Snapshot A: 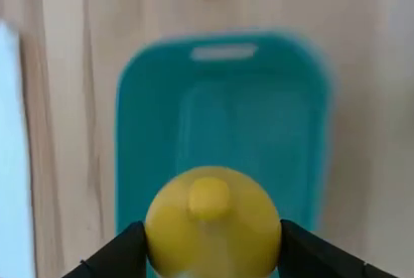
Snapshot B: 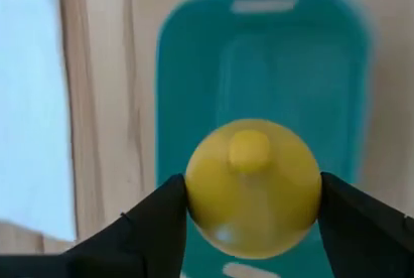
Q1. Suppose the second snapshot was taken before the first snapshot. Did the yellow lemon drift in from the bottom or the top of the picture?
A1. The top.

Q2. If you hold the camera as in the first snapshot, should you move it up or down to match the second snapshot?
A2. Down.

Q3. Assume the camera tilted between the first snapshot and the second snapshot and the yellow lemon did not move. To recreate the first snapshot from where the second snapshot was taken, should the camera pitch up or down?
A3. Up.

